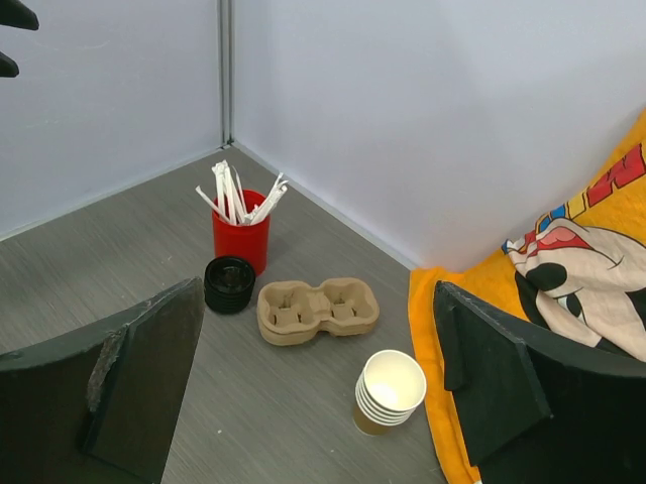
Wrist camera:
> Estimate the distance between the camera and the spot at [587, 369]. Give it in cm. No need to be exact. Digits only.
7
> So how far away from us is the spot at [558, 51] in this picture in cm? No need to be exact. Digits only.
56
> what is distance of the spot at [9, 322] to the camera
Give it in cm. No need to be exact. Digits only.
66
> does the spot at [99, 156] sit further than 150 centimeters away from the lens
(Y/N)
N
